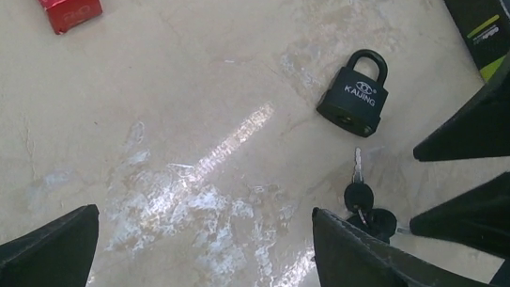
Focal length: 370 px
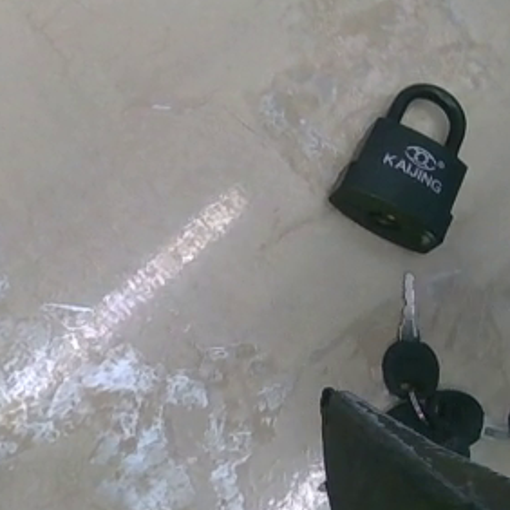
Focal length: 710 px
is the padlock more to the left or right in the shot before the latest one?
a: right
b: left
a

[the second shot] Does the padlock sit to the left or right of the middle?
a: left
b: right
b

